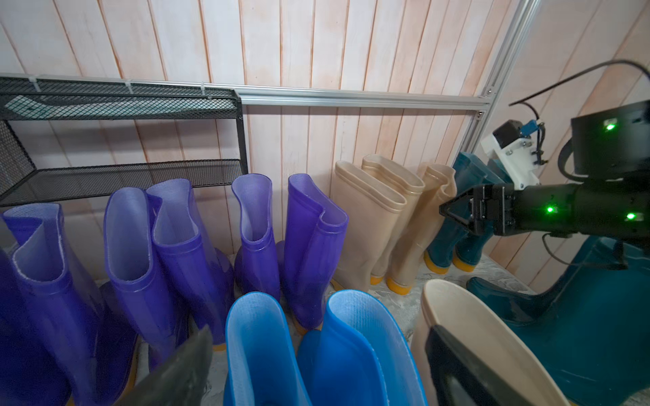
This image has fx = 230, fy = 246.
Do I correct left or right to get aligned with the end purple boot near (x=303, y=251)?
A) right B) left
B) left
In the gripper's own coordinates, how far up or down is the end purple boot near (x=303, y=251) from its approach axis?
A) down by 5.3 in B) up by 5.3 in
A) down by 5.3 in
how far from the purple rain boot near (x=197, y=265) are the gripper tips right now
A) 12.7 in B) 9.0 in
B) 9.0 in
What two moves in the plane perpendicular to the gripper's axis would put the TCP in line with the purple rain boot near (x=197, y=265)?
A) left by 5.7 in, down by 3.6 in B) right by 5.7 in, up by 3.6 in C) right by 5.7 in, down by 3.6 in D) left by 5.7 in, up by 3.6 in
A) left by 5.7 in, down by 3.6 in
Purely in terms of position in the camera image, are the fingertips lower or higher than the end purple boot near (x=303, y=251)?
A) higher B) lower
B) lower
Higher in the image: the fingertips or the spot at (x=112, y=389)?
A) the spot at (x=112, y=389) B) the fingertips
B) the fingertips
